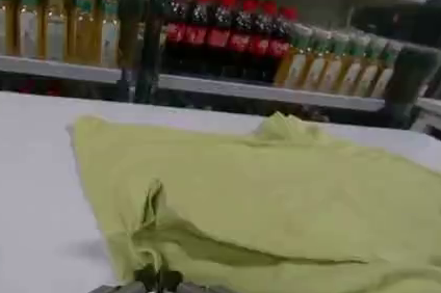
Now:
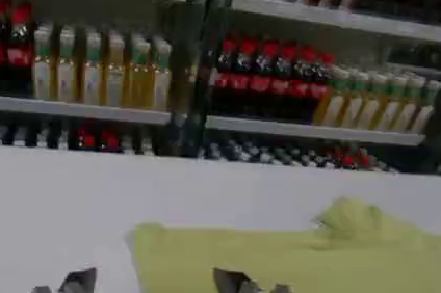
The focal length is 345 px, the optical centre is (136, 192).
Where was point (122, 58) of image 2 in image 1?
[62, 3]
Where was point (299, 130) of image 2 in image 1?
[258, 92]
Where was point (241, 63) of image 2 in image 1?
[198, 14]
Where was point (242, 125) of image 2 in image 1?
[200, 85]
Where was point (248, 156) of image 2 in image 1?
hidden
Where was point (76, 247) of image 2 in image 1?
out of view
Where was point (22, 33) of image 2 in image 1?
out of view
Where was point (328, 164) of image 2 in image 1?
hidden
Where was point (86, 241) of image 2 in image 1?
out of view
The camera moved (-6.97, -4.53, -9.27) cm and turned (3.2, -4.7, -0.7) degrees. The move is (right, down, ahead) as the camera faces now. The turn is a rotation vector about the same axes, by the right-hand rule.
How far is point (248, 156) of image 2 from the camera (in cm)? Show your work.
In image 1: hidden, so can't triangulate
Depth ≈ 123.0 cm
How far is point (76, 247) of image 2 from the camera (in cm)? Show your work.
In image 1: out of view, so can't triangulate
Depth ≈ 37.1 cm
